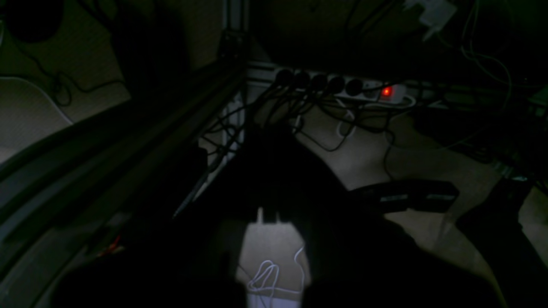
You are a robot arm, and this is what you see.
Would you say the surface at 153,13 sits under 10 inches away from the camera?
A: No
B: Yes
A

